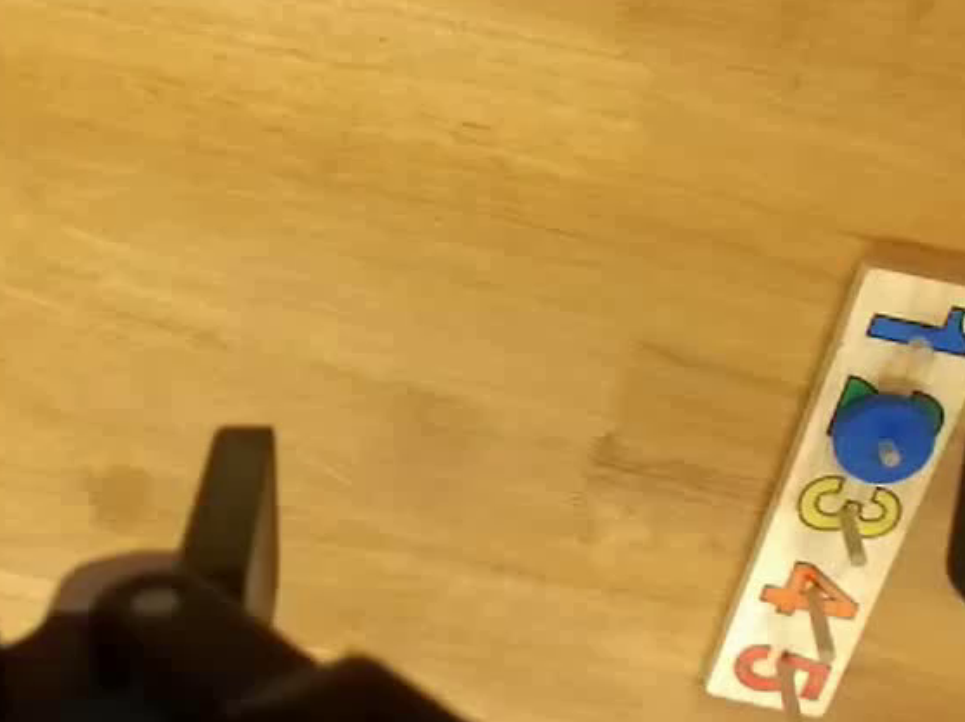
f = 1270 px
Give your best guess for how wide the wooden stand located at <790, 541> is. Something like 5.7 cm.
